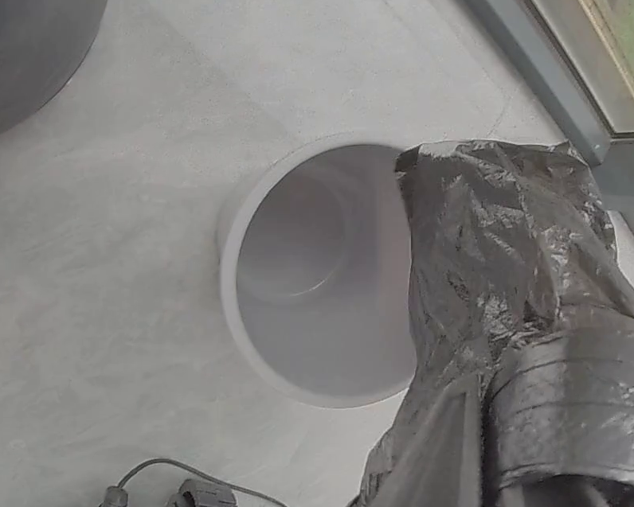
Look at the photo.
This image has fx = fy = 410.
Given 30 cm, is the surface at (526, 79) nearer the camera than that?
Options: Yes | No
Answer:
No
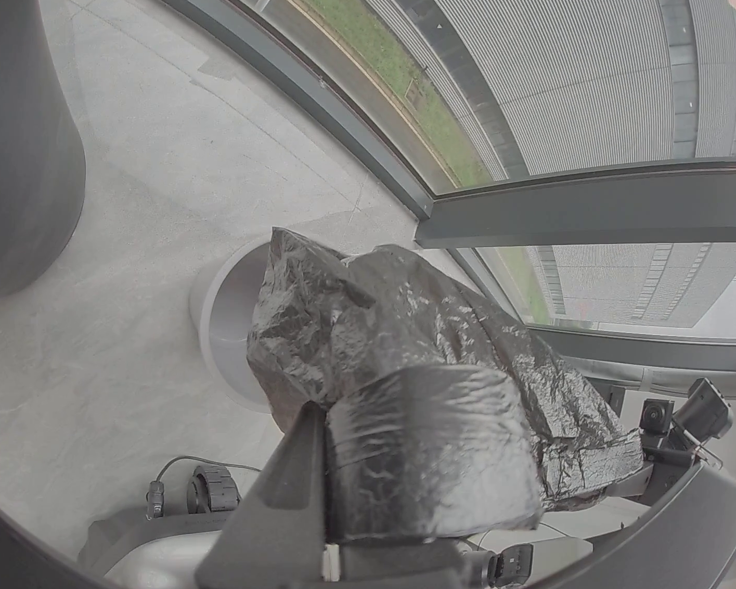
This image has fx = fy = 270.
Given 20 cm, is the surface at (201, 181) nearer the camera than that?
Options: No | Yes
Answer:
No
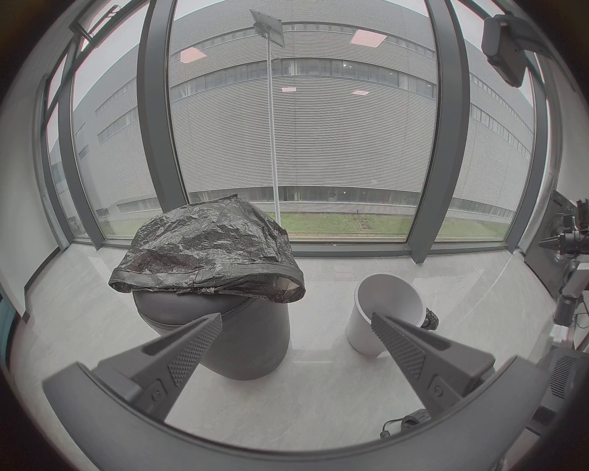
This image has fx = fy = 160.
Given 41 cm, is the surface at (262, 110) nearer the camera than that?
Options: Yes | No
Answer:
No
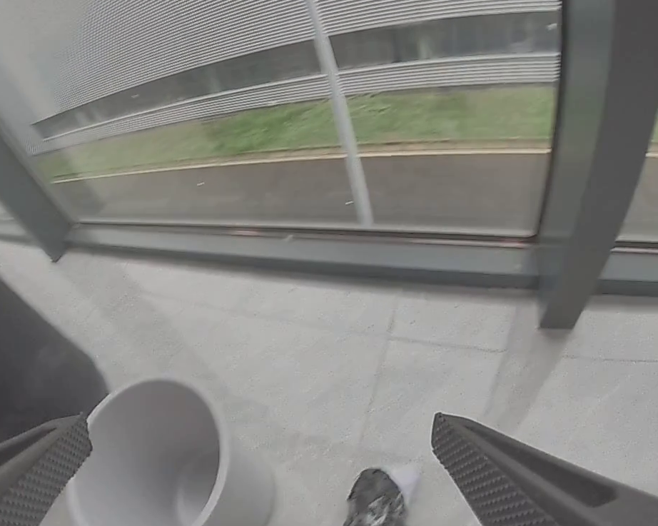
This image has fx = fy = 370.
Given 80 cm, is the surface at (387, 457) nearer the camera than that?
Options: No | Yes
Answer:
Yes
